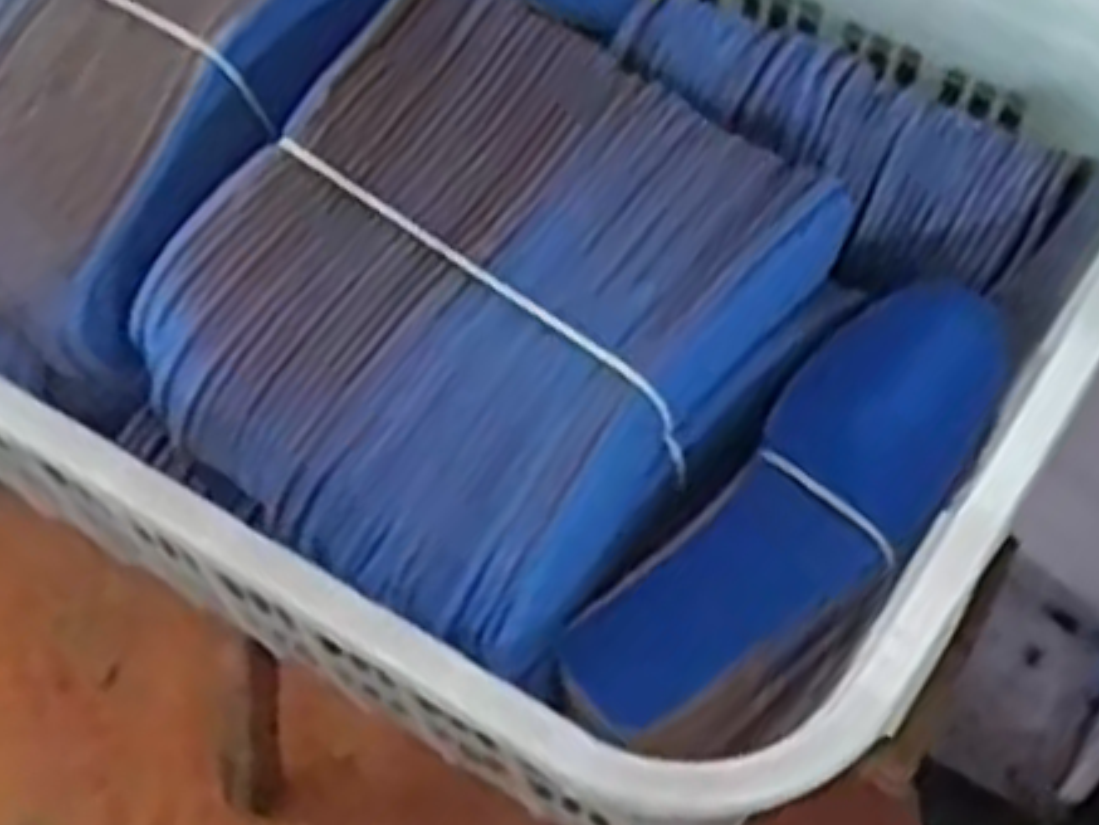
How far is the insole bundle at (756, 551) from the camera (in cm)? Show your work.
Endpoints: (1001, 313), (616, 742)
True size ≈ 24.8 cm
Size in pixels = √((1001 - 616)² + (742 - 313)²) = 576 px
Focal length ≈ 1730 px
Distance from the camera = focal length × true size / size in pixels = 1730 × 24.8 / 576 = 74.5 cm
